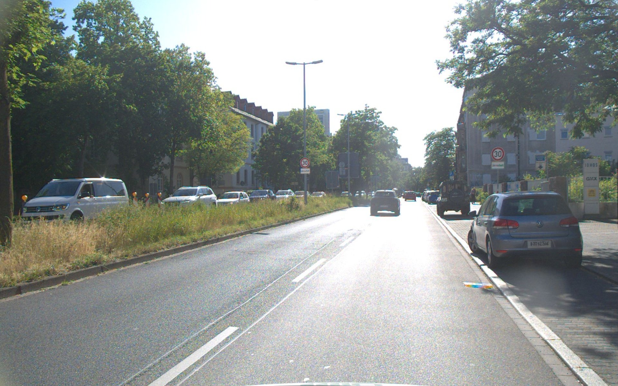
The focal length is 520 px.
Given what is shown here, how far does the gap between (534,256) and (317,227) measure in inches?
455

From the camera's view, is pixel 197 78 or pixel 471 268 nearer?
pixel 471 268

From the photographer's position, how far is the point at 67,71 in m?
38.8

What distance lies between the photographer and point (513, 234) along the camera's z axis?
394 inches

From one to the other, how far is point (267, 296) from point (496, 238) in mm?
5133

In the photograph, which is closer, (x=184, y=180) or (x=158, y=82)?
(x=158, y=82)

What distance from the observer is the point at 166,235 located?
42.6ft

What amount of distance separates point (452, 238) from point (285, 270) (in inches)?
356

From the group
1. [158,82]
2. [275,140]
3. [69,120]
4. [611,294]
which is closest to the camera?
[611,294]

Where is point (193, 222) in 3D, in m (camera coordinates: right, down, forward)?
(-3.33, 0.87, 14.42)

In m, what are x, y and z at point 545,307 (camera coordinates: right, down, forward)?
(3.15, 1.52, 7.08)

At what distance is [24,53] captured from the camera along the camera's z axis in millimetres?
8398

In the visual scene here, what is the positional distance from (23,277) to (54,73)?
118ft

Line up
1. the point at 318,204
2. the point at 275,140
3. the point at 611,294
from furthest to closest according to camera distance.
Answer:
the point at 275,140
the point at 318,204
the point at 611,294

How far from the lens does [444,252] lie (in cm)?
1325

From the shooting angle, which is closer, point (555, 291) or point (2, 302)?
point (2, 302)

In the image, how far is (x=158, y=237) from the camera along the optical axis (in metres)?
12.5

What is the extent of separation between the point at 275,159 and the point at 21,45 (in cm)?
6189

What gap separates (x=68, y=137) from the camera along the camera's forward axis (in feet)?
118

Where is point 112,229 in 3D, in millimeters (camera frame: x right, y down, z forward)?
(-4454, 843, 11503)

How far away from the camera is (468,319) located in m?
6.37

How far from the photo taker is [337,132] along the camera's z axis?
68.1m

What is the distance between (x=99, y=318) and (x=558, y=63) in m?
13.7
